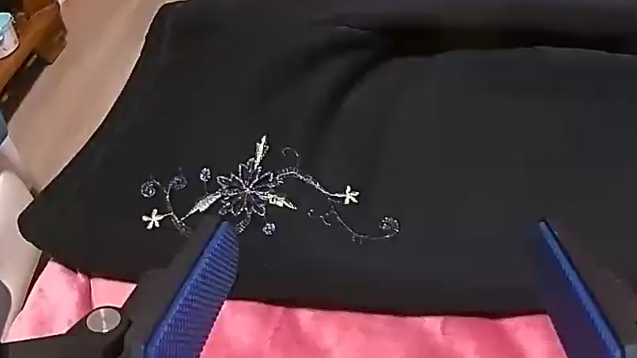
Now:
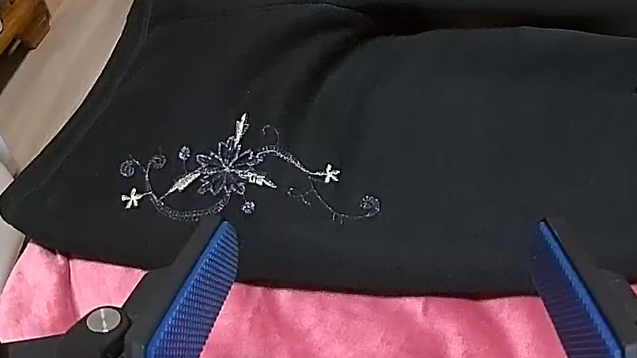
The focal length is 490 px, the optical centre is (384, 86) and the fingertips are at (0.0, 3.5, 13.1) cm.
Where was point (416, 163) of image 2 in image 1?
[434, 184]
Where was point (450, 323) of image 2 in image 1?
[467, 342]
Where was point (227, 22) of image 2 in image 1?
[244, 43]
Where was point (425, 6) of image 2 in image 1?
[442, 26]
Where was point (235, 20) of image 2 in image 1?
[252, 41]
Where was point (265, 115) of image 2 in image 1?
[285, 137]
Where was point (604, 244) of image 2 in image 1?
[620, 263]
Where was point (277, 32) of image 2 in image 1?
[294, 53]
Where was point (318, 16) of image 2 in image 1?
[334, 38]
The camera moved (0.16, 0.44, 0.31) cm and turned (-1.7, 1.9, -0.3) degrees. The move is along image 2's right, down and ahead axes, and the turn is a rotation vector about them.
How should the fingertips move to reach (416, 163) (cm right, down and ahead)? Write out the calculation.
Same point in image 1: (434, 184)
Lens distortion: small
Without the rotation = (434, 184) rotated by (1.7, -1.9, 0.3) degrees = (417, 169)
Parallax in y = 169 - 163 = 6 px, too small to triangulate
Estimated depth ≈ 28.6 cm
Right of the camera = (x - centre x) × depth / focal length = (416 - 384) × 28.6 / 490 = 1.9 cm
Down from the camera = (y - centre y) × depth / focal length = (163 - 86) × 28.6 / 490 = 4.5 cm
From the fingertips = (right, down, depth) - fingertips = (1.9, 4.5, 28.6) - (0.0, 3.5, 13.1) = (1.9, 1.0, 15.5) cm
Between the fingers? no
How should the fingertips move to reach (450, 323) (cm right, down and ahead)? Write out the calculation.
Same point in image 1: (467, 342)
Lens distortion: too large to triangulate
Estimated depth ≈ 22.2 cm
Right of the camera ≈ 3.3 cm
Down from the camera ≈ 11.8 cm
From the fingertips = (right, down, depth) - fingertips = (3.3, 11.8, 22.2) - (0.0, 3.5, 13.1) = (3.3, 8.3, 9.1) cm
Between the fingers? no
